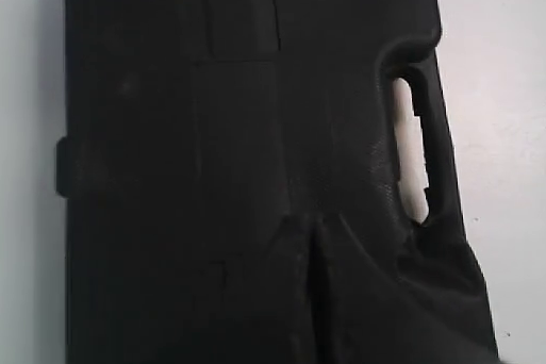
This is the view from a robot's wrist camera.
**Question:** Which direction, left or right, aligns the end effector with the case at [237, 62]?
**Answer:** left

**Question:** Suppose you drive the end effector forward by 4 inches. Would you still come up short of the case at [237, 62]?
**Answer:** yes

